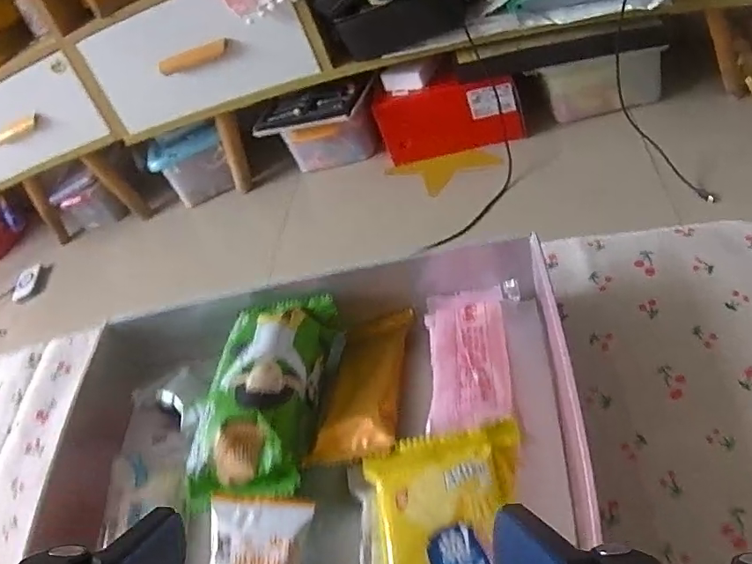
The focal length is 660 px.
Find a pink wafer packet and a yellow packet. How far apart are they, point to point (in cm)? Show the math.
Pink wafer packet: pixel (473, 393), depth ~ 27.8 cm
Yellow packet: pixel (361, 413), depth ~ 29.5 cm
Offset across the image ~ 4.9 cm
Depth offset = 29.5 - 27.8 = 1.7 cm
Total distance = sqrt(offset across the image**2 + depth offset**2) = sqrt(4.9**2 + 1.7**2) = 5.2 cm
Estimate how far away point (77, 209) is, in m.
1.257
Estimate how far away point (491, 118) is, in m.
0.971
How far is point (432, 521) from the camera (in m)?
0.239
